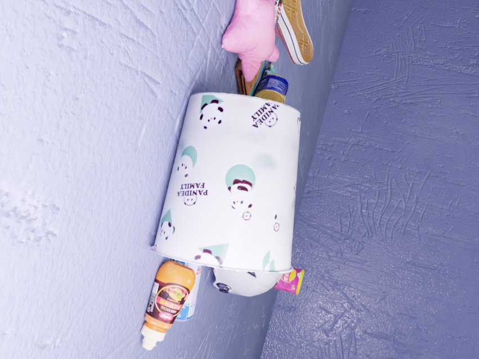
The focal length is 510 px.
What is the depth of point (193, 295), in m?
0.939
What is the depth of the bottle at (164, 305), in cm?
87.5
